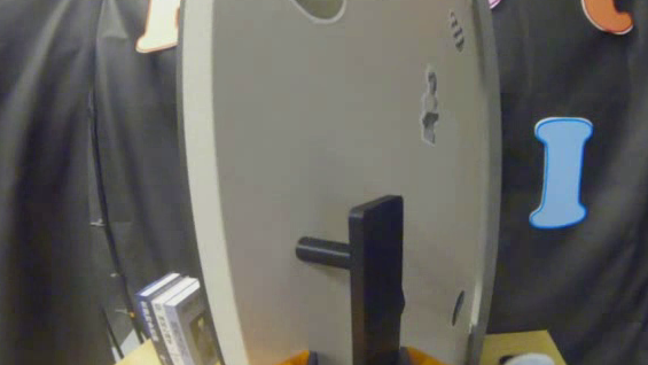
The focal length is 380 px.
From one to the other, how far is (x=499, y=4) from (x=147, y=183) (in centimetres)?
91.6

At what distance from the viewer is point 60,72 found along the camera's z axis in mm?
738

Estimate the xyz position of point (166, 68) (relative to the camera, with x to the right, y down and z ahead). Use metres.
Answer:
(-0.354, -0.297, 0.759)

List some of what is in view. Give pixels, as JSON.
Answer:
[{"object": "cabinet door", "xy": [322, 160]}, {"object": "single dark bar handle", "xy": [376, 320]}]

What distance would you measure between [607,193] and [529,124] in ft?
0.834

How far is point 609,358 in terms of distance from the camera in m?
0.692

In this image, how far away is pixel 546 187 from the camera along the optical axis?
71.1 centimetres

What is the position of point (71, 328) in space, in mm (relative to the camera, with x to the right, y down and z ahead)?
(-722, 446, 803)

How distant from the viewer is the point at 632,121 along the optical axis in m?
0.601

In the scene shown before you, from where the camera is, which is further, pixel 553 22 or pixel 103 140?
pixel 103 140

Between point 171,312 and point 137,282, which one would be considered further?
point 137,282

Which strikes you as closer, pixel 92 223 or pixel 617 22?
pixel 617 22

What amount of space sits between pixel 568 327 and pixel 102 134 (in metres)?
1.305

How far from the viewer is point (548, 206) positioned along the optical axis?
0.716m

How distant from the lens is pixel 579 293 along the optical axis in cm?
70.9

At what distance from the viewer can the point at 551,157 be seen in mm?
695

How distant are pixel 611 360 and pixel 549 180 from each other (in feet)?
2.093

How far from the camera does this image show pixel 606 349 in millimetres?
694
